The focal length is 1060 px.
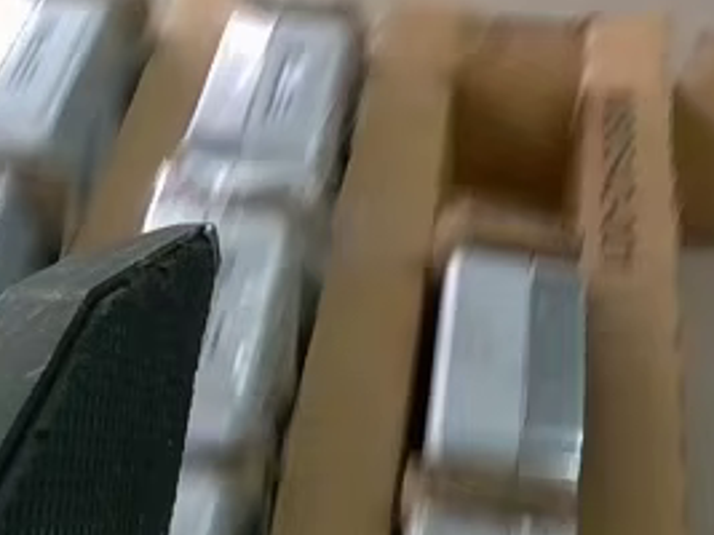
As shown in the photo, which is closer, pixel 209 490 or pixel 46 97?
pixel 209 490

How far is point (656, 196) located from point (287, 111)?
0.224ft

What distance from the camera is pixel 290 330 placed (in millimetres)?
168

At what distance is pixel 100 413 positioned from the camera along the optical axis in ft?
0.253

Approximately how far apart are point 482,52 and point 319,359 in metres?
0.074

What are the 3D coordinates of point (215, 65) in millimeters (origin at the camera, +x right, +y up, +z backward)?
(-25, 36, -191)

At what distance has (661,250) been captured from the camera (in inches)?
7.14

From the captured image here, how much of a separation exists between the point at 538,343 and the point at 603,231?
0.115 feet

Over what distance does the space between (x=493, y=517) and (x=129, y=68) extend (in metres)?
0.115

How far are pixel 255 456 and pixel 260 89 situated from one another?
67 millimetres

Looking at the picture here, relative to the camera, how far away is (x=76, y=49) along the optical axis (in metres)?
0.197

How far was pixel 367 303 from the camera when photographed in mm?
176

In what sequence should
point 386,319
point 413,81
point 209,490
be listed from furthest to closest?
point 413,81 > point 386,319 > point 209,490

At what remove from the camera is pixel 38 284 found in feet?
0.271

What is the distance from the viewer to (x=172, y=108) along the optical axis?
0.666 feet

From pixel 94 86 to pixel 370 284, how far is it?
0.215 feet

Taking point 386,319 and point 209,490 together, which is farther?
point 386,319

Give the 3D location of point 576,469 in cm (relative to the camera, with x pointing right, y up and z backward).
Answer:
(3.1, -2.9, -14.9)

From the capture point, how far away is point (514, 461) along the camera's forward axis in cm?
15.0

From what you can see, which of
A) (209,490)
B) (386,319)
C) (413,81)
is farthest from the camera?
(413,81)

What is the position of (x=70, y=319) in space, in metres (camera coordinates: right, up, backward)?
(-0.020, -0.004, -0.077)

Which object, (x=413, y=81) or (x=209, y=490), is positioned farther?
(x=413, y=81)

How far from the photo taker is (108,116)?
20.0 centimetres
